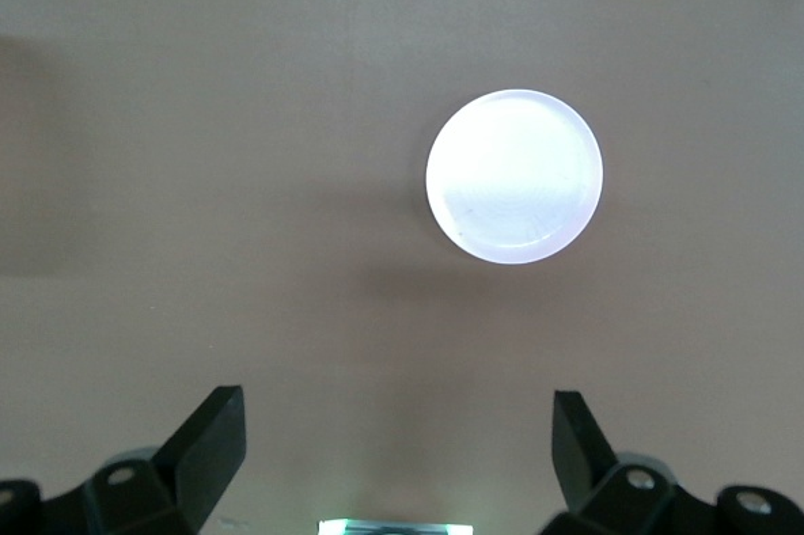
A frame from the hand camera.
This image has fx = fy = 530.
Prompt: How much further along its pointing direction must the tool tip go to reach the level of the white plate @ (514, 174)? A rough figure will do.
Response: 16 in

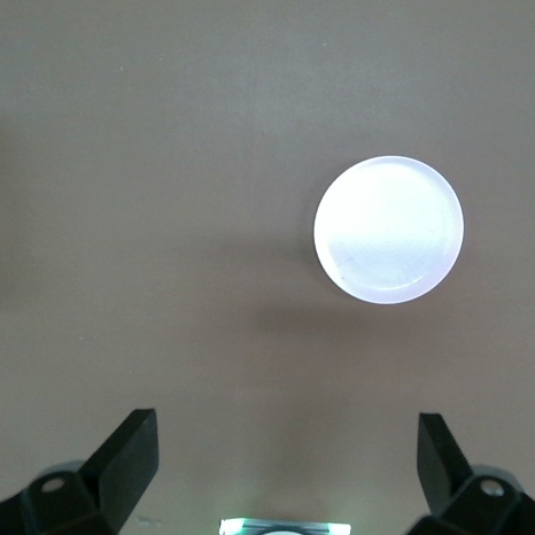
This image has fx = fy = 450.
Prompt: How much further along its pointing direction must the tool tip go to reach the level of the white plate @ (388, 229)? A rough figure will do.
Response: 16 in

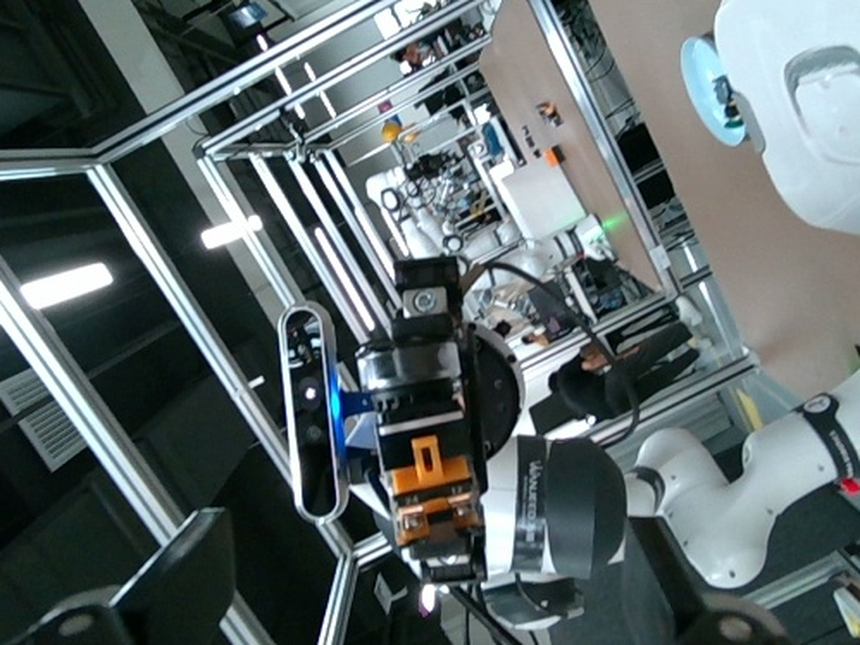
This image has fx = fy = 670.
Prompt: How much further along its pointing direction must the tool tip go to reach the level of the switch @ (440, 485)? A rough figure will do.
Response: 2 in

